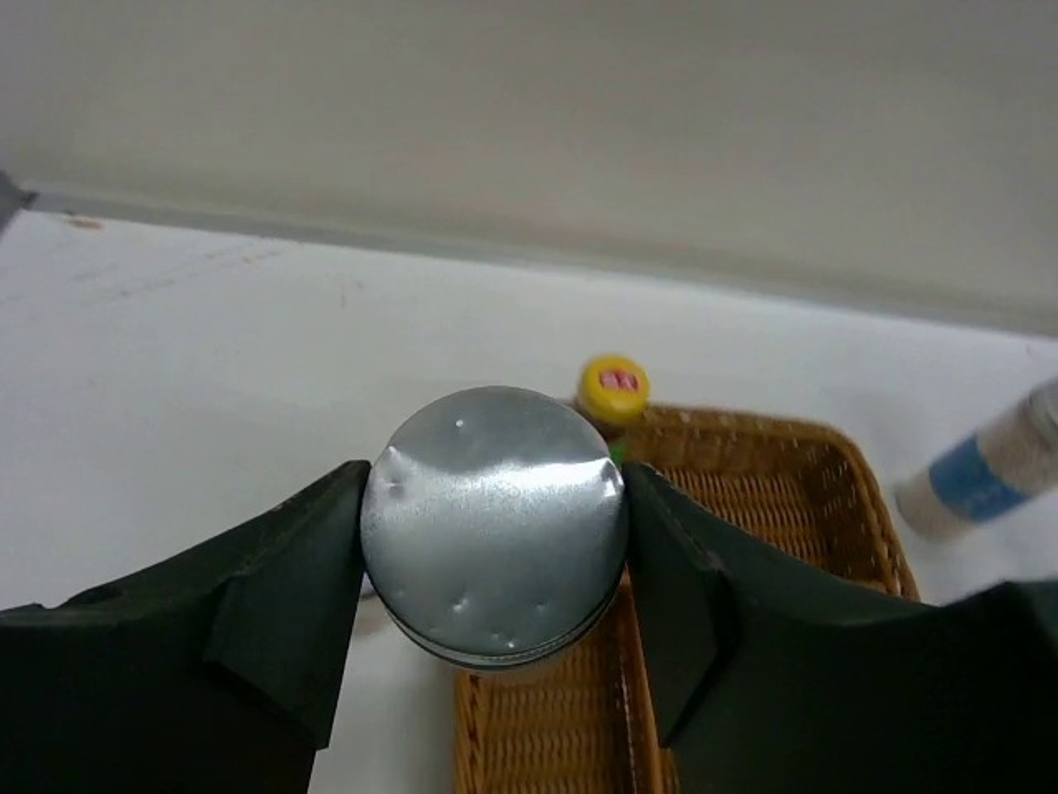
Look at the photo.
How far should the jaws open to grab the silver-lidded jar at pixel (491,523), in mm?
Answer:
I'd say 56 millimeters.
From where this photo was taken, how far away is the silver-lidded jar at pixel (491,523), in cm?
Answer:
Approximately 13.7 centimeters.
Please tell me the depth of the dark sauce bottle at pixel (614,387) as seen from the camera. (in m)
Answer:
The depth is 0.295 meters.
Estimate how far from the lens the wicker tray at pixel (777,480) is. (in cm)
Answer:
The wicker tray at pixel (777,480) sits about 50.2 centimeters away.
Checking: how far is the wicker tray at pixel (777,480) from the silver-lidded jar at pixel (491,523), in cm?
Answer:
Looks like 42.2 centimeters.
